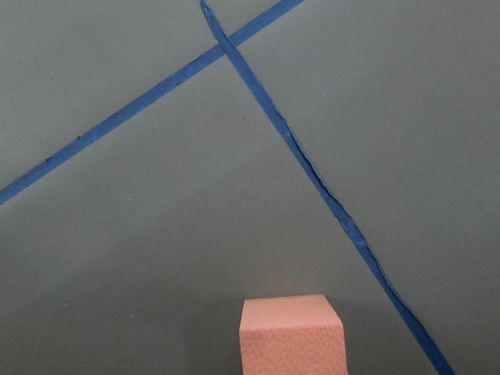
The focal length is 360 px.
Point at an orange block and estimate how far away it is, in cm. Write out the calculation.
Location: (291, 335)
Edge pixels: (240, 335), (343, 335)
Size in pixels = 343 - 240 = 103 px
Real size ≈ 5.8 cm
Depth = focal length × real size / size in pixels = 360 × 5.8 / 103 = 20.3 cm
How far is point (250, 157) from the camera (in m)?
0.272
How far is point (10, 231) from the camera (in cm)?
27.9
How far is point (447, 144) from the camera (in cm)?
26.5
